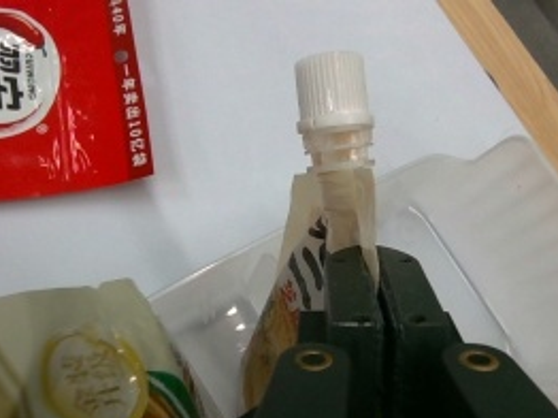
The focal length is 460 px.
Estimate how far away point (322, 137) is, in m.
0.098
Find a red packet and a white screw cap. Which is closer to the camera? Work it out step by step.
Red packet: at (13, 111), depth ≈ 24.3 cm
White screw cap: at (333, 97), depth ≈ 9.5 cm
Comparison: 9.5 < 24.3
Closer: white screw cap
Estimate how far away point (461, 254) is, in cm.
30.0
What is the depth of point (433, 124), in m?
0.336
